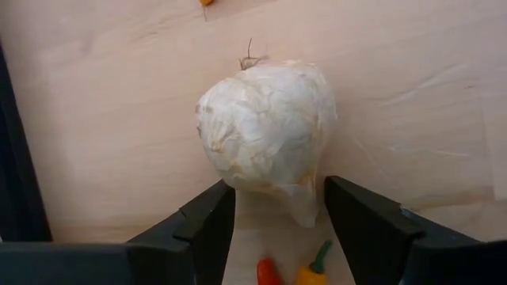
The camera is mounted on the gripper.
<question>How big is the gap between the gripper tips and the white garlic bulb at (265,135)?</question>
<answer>2 inches.</answer>
